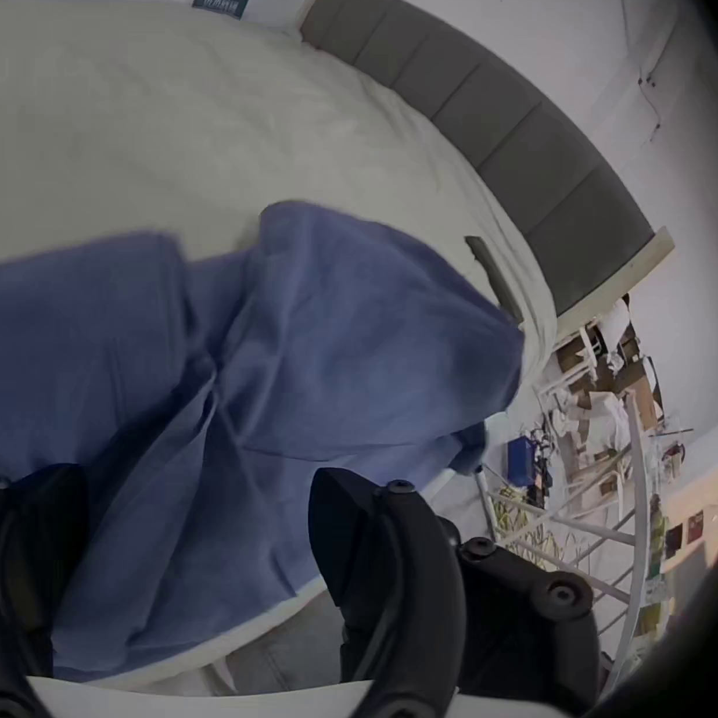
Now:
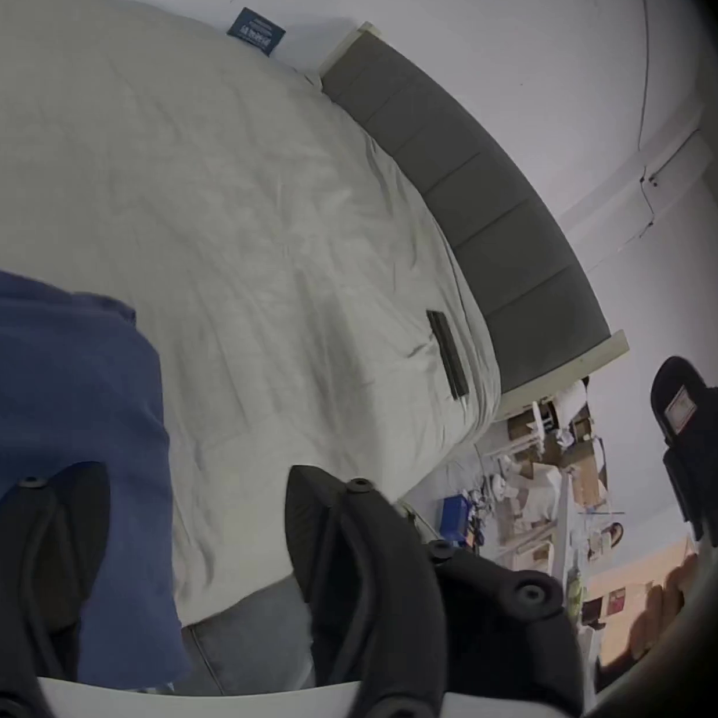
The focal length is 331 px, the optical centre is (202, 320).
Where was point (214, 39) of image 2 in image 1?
[178, 11]
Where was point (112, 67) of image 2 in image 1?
[70, 46]
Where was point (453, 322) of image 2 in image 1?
[493, 246]
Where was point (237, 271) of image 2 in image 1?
[240, 210]
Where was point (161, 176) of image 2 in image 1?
[135, 129]
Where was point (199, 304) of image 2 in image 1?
[198, 250]
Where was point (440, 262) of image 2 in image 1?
[465, 186]
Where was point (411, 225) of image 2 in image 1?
[426, 152]
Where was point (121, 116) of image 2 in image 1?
[84, 84]
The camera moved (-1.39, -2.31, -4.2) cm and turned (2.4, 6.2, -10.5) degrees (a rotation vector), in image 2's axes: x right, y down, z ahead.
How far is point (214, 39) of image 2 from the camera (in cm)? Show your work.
Same point in image 1: (178, 11)
Lens distortion: too large to triangulate
Depth ~ 64.0 cm
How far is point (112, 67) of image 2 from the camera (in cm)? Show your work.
Same point in image 1: (70, 46)
Lens distortion: too large to triangulate
Depth ~ 31.8 cm
